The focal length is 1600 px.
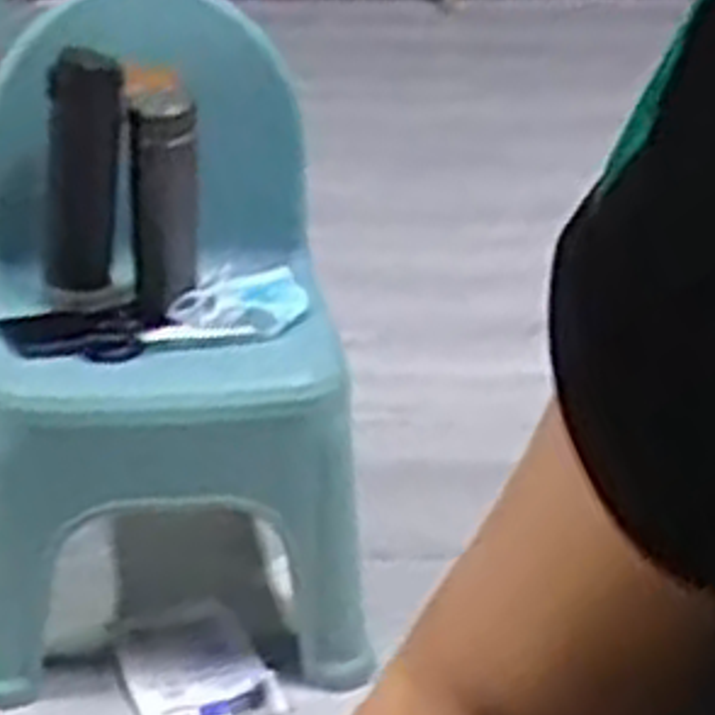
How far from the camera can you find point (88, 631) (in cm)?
165.3

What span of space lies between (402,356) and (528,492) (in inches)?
70.82

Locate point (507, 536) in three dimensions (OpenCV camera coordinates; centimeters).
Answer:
(3.6, 4.4, 39.6)

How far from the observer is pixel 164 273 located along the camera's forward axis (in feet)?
5.365

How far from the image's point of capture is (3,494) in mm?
1447

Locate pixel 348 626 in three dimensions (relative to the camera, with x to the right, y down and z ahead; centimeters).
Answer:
(-0.7, 26.7, 159.2)

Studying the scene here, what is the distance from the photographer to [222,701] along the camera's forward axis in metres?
1.550

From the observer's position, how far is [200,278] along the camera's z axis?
1646 millimetres

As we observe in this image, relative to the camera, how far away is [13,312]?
1563 mm

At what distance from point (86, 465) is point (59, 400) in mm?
66

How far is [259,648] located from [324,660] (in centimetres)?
11.4

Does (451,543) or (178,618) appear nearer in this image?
(178,618)

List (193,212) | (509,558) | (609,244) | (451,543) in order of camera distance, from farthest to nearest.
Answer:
1. (451,543)
2. (193,212)
3. (509,558)
4. (609,244)

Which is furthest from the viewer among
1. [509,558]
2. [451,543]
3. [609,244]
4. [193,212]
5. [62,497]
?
[451,543]

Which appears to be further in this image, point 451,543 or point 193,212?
point 451,543

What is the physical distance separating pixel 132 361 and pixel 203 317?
11.2 cm

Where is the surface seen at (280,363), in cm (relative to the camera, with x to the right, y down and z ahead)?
(-7.3, 0.6, 154.7)

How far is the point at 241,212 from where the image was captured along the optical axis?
168.7 centimetres

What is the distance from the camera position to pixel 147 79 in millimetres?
1646

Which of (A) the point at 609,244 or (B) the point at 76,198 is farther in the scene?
(B) the point at 76,198

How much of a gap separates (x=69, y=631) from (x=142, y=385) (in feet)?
1.028

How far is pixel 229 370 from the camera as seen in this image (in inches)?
60.46

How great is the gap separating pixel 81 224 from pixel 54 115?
0.353ft
